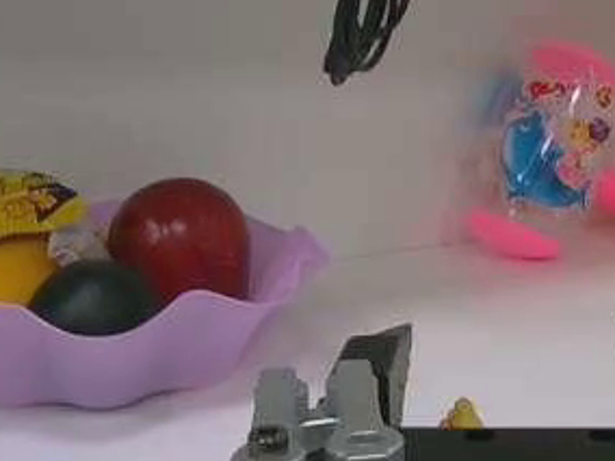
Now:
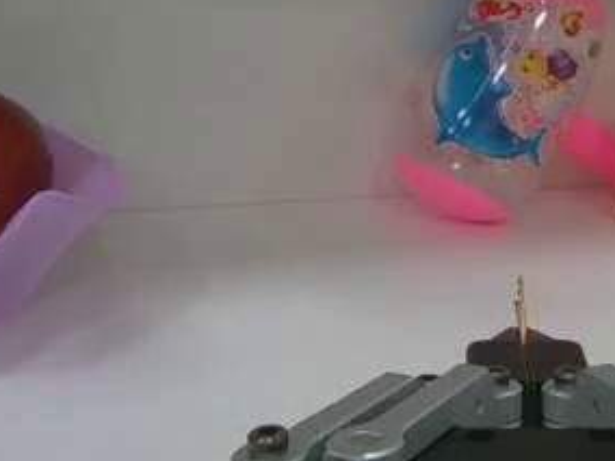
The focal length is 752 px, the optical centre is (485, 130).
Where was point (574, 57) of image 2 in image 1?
[608, 123]
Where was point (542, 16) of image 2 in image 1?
[577, 91]
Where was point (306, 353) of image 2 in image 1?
[473, 364]
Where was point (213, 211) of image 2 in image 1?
[328, 265]
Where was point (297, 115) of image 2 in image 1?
[387, 182]
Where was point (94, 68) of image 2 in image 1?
[242, 155]
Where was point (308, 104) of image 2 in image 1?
[396, 173]
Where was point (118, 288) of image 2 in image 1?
[304, 330]
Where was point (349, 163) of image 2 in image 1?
[425, 218]
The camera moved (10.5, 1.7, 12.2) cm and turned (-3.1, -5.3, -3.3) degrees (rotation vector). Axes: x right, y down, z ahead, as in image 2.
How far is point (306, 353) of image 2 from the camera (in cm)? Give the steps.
Match in image 1: (473, 364)
Lens distortion: small
Corrected for the turn = (473, 364) rotated by (3.1, 5.3, 3.3) degrees = (530, 321)
Parallax in x = 530 - 306 = 224 px
Pixels from centre = 530 - 485 = 45 px
Depth = (focal length * move right - pixels from centre * move ahead) / parallax = (752 * 10.5 - 45 * 12.2) / 224 = (7896 - 549) / 224 = 7347 / 224 = 32.8 cm
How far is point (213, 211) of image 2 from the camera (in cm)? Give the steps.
Match in image 1: (328, 265)
Lens distortion: small
Corrected for the turn = (328, 265) rotated by (3.1, 5.3, 3.3) degrees = (394, 215)
Parallax in x = 394 - 213 = 181 px
Pixels from centre = 394 - 485 = -91 px
Depth = (focal length * move right - pixels from centre * move ahead) / parallax = (752 * 10.5 - (-91) * 12.2) / 181 = (7896 - (-1110.2)) / 181 = 9006.2 / 181 = 49.8 cm
